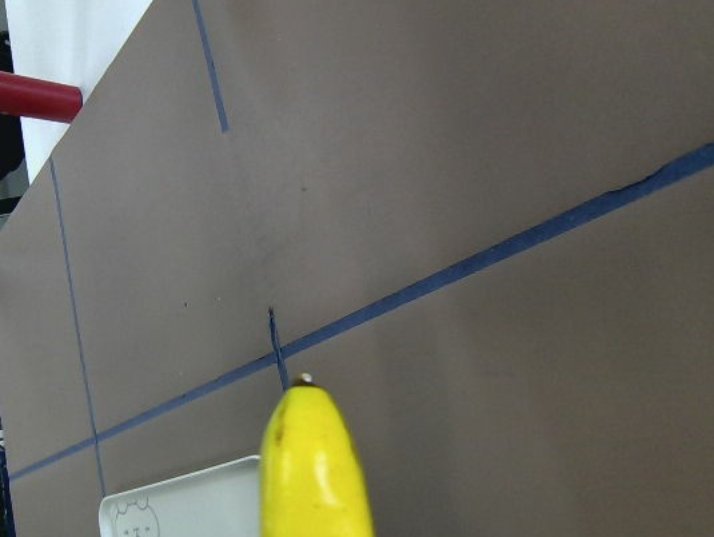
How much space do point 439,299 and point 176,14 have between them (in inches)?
16.43

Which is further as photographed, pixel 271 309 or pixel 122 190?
pixel 122 190

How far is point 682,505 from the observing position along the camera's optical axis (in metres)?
0.29

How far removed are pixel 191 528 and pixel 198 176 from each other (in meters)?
0.34

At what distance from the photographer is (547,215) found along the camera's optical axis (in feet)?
1.09

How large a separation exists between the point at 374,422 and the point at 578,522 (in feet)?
0.49

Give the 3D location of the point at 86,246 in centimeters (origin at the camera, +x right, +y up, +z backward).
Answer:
(-34.4, 2.8, -77.7)

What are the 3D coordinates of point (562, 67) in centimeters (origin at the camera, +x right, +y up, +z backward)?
(10.7, 10.5, -32.8)

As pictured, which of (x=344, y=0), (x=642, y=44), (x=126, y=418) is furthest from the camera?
(x=126, y=418)

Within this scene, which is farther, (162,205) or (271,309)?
(162,205)

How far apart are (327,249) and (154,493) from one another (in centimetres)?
37.6

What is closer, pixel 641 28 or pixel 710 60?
pixel 710 60

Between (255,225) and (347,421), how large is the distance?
18.4 centimetres

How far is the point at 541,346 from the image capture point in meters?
0.34

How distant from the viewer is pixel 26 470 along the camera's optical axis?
0.96m

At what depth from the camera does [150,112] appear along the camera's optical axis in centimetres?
64.9

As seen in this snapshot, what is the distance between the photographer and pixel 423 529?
1.293ft

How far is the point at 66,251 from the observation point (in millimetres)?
826

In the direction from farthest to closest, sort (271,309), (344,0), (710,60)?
(271,309), (344,0), (710,60)

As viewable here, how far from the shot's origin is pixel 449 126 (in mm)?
379

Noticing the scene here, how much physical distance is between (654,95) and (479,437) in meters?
0.20

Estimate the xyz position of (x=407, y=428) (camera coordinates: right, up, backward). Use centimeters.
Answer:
(3.3, -10.5, -40.4)

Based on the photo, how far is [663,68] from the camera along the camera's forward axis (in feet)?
0.96
